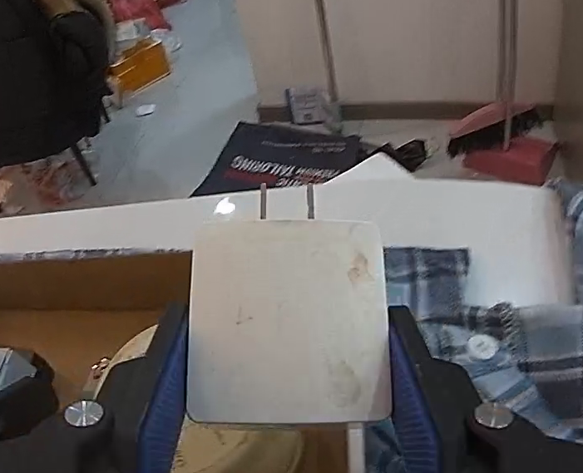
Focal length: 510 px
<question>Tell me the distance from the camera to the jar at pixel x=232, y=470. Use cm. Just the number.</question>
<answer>14.5</answer>
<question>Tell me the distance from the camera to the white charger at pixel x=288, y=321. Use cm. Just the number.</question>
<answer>10.9</answer>
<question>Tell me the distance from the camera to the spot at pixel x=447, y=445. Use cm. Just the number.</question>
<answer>7.4</answer>
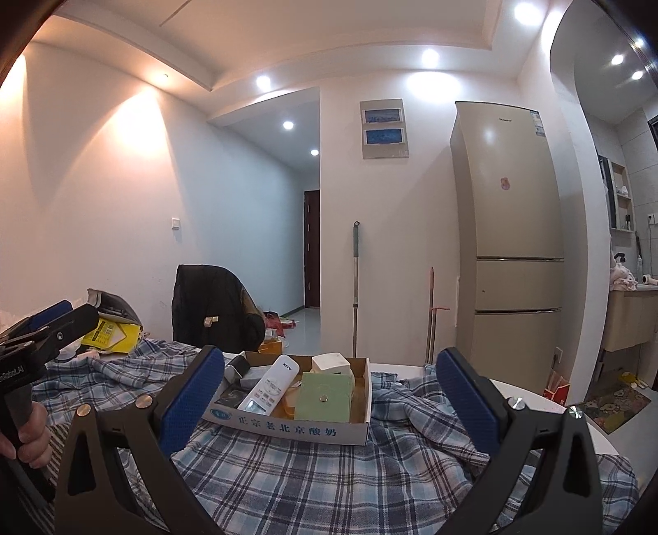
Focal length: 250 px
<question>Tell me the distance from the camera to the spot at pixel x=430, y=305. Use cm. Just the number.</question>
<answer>132.2</answer>
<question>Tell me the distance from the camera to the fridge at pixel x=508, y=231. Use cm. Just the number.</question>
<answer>95.3</answer>
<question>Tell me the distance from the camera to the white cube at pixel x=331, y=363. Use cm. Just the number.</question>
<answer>35.3</answer>
